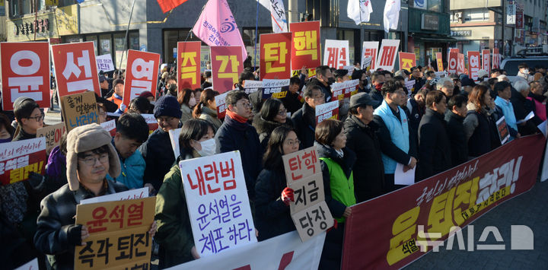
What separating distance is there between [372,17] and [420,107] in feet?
61.8

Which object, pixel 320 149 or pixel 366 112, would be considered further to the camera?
pixel 366 112

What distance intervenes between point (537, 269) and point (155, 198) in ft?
13.8

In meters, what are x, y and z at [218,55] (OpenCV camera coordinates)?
(-0.93, -1.33, 8.11)

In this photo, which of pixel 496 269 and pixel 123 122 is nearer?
pixel 123 122

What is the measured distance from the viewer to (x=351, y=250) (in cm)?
428

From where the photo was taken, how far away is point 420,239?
5242 mm

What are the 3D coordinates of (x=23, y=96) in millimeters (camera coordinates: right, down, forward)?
(-2833, -439, 5488)

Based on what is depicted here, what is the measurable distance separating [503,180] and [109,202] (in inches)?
243

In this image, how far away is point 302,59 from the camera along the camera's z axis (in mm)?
9367

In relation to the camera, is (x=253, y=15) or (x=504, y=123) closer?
(x=504, y=123)

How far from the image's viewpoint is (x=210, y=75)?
11.9m

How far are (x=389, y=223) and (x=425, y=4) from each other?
29431mm

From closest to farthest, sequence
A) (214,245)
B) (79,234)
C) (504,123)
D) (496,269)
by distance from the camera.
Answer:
(79,234), (214,245), (496,269), (504,123)

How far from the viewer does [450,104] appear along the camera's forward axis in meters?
6.48

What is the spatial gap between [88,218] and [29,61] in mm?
3585

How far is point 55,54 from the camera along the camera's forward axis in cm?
571

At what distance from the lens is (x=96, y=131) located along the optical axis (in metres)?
2.91

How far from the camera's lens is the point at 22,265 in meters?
2.60

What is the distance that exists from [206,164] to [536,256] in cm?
419

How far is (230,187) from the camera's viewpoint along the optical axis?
343 cm

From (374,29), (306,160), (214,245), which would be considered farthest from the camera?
(374,29)

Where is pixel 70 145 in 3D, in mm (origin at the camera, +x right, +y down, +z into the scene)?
(-1206, 63, 2877)
